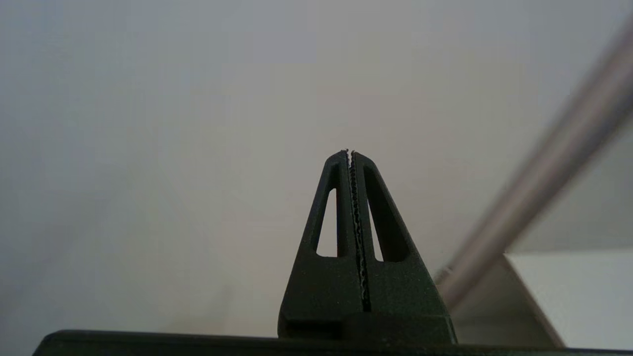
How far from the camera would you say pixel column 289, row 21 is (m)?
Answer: 0.266 meters
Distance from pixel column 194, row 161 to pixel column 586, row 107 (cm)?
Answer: 44.4 centimeters
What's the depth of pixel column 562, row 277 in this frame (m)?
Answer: 0.508 meters
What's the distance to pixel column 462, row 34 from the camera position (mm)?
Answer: 296 millimeters
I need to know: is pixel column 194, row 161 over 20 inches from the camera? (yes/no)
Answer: no
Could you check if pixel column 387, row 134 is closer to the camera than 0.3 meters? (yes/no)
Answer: no
